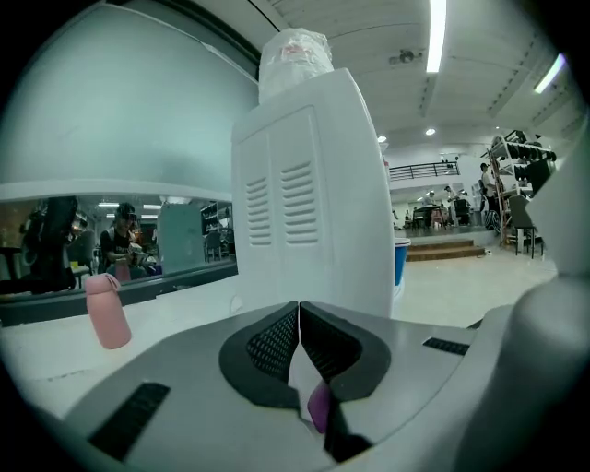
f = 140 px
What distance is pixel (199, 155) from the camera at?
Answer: 554 mm
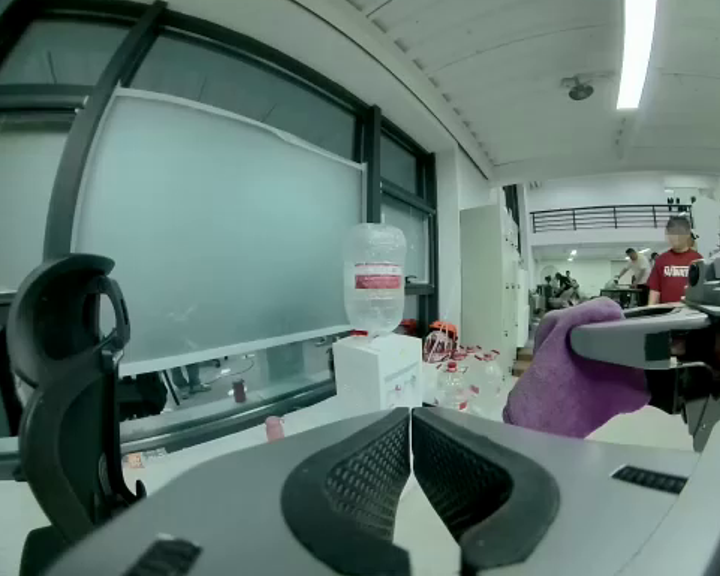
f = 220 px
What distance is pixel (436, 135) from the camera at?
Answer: 1968 mm
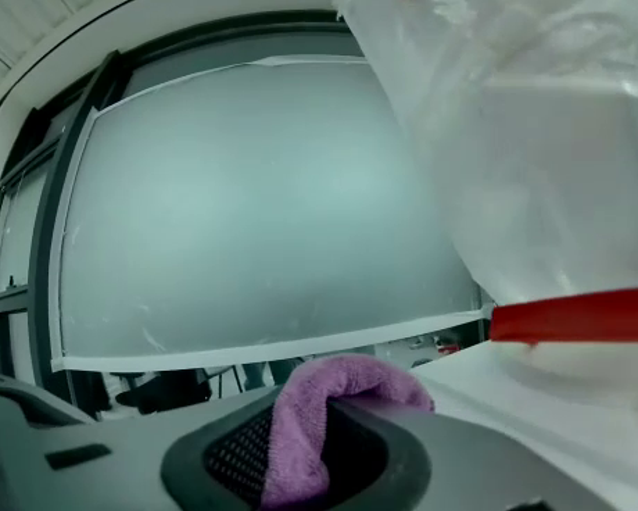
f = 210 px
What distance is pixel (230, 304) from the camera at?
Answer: 546 mm
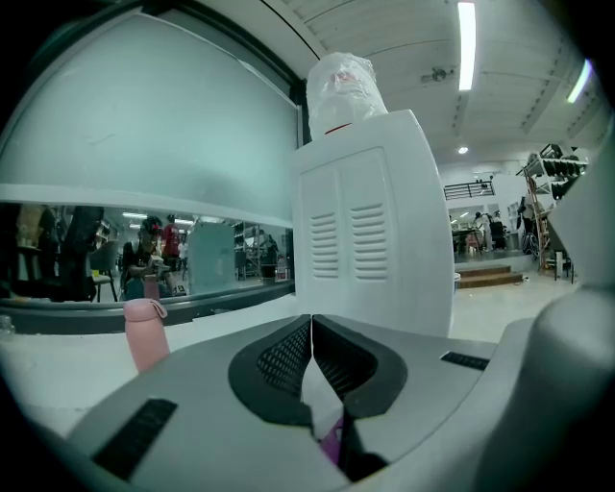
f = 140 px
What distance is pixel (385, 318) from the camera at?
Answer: 191 mm
